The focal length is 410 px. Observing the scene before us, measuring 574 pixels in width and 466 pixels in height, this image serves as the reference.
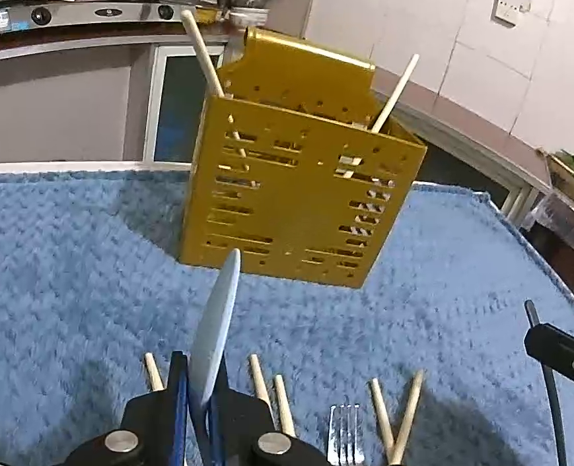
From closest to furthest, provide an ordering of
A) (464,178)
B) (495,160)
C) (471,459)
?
1. (471,459)
2. (495,160)
3. (464,178)

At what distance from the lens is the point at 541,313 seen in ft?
1.360

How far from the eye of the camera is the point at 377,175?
0.914 feet

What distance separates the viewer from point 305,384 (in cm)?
24.1

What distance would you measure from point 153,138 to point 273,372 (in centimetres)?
117.5

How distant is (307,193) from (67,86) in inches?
38.71

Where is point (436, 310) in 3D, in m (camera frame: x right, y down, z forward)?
(0.138, 0.066, 0.349)

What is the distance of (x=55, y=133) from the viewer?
100.2 centimetres

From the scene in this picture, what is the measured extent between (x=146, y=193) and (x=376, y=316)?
0.750ft

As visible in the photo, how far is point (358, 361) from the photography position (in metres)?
0.271

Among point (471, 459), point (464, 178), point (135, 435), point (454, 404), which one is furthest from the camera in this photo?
point (464, 178)

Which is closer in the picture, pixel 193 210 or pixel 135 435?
pixel 135 435

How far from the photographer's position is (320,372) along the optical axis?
253mm

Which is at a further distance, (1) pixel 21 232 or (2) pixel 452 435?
(1) pixel 21 232

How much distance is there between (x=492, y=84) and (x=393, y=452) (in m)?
1.580

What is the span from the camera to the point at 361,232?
30.7cm

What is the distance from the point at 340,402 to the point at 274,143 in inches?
6.51

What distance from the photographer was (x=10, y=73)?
0.780 metres

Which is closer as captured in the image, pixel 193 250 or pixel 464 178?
pixel 193 250

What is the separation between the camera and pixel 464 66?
1437mm

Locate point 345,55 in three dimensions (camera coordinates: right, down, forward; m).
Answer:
(0.053, -0.142, 0.306)

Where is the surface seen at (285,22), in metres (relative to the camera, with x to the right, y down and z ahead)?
(0.036, -1.002, 1.773)

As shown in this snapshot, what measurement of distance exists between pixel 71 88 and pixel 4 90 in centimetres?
21.0
